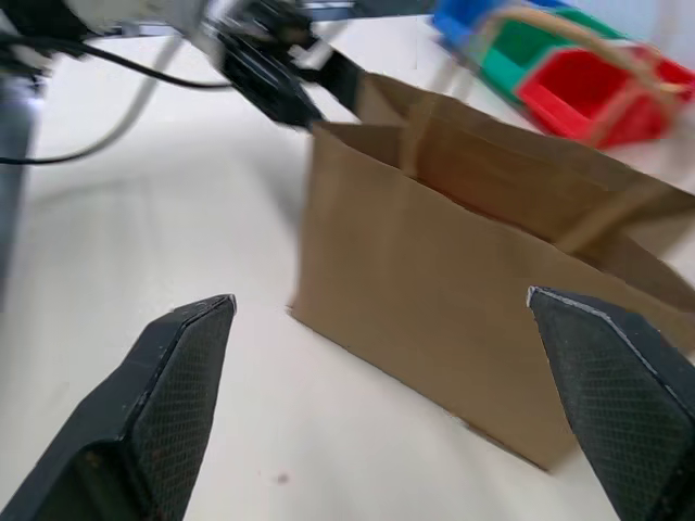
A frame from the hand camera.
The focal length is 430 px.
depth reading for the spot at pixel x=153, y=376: 6.4 centimeters
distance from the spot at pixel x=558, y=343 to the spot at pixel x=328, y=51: 26.7 centimeters
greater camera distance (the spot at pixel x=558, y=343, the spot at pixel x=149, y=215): the spot at pixel x=149, y=215
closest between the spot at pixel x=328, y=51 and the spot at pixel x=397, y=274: the spot at pixel x=397, y=274
